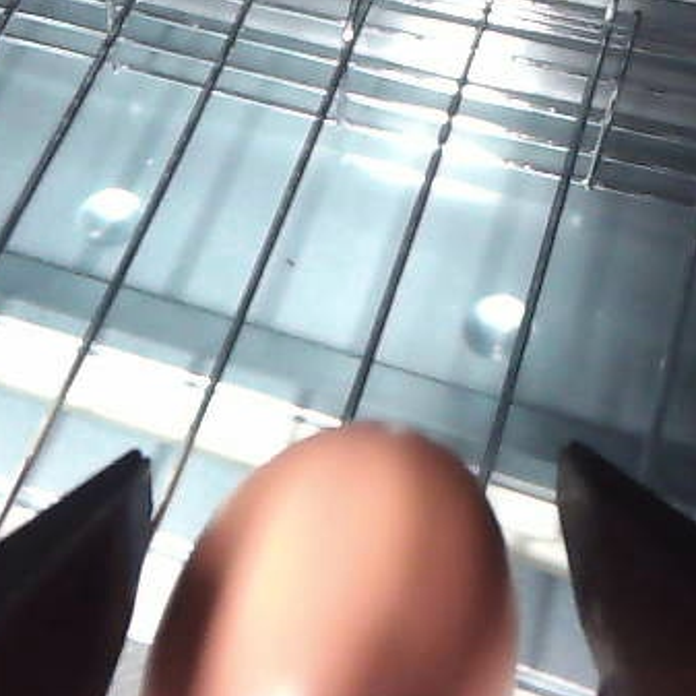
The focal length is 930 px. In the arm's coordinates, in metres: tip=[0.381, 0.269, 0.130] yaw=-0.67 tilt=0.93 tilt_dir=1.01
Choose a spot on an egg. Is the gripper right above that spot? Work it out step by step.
Egg: at (331, 599)
Spot straight below the gripper: (360, 476)
Error right in the image ≈ 0.000 m
Error up in the image ≈ -0.019 m
Image right, in the arm's axes = (cos(yaw), sin(yaw)) = (cos(-0.67), sin(-0.67)) = (0.784, -0.621)
Image up, in the arm's axes = (-sin(yaw), cos(yaw)) = (0.621, 0.784)
Move = error right · image right + error up · image up = 0.000 · (0.784, -0.621) + (-0.019) · (0.621, 0.784) = (-0.012, -0.015) m
Goal = tip + move = (0.381, 0.269) + (-0.012, -0.015) = (0.369, 0.254) m
Distance to move = √((-0.012)² + (-0.015)²) = 0.019 m
Lined up (within 0.02 m)? 0.019 < 0.02, so yes
